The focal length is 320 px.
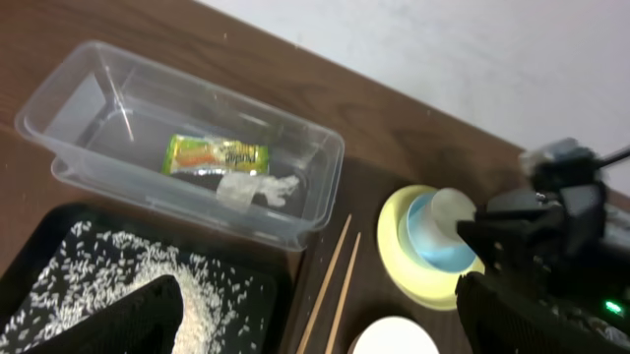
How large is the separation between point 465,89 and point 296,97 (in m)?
0.310

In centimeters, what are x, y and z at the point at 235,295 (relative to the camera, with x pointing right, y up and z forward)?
(-9.8, -14.1, 38.1)

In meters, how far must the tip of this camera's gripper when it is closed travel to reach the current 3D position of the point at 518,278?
0.229

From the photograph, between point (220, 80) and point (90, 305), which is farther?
point (220, 80)

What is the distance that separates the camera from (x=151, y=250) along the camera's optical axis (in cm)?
37.4

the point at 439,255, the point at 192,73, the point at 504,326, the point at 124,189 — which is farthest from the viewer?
the point at 192,73

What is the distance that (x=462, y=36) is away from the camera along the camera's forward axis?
0.504 meters

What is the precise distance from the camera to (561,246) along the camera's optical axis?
23.5 centimetres

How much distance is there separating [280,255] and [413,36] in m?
0.406

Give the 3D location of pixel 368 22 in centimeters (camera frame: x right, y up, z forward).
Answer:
(8.4, 25.5, 52.1)

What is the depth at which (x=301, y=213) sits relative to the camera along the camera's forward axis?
1.467 ft

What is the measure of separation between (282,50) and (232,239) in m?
0.358

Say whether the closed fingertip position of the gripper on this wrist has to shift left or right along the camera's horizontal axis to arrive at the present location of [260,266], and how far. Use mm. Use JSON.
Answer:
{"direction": "left", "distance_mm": 71}

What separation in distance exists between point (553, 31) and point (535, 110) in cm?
16.0

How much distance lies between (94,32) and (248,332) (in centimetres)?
49.0

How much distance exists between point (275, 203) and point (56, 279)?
0.251 m

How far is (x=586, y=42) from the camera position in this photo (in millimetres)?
466

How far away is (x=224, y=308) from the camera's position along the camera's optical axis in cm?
37.1

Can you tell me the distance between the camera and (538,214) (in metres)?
0.270

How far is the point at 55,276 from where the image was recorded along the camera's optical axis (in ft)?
1.099

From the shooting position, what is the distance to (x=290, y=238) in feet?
1.368

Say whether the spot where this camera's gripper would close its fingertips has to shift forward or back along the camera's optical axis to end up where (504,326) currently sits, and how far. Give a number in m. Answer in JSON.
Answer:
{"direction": "back", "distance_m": 0.024}

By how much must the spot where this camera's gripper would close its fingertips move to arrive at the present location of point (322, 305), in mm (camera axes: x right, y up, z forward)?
(7, -128, 309)

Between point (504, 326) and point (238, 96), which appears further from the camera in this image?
point (238, 96)

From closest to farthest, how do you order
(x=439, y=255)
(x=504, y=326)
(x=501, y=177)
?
(x=504, y=326) → (x=439, y=255) → (x=501, y=177)

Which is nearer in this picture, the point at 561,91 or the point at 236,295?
the point at 236,295

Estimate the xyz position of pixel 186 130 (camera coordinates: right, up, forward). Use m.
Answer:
(-0.184, 0.067, 0.449)
